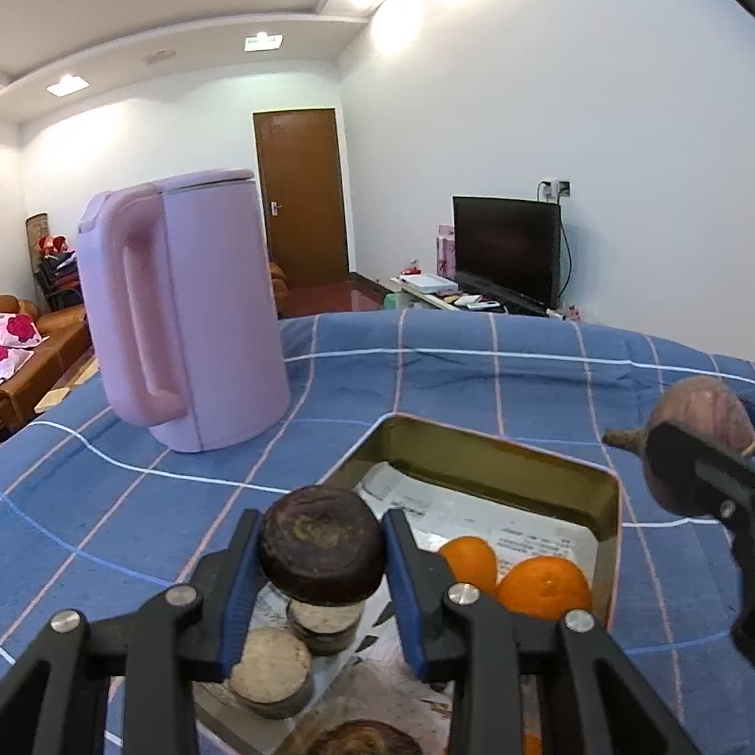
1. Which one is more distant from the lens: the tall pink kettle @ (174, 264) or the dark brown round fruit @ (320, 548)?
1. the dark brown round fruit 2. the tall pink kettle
2. the tall pink kettle
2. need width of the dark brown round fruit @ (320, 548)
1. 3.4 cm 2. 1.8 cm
1. 3.4 cm
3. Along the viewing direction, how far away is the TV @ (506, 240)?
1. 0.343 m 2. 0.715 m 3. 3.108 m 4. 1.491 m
4. 1.491 m
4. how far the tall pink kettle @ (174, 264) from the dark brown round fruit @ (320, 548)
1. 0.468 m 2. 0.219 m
2. 0.219 m
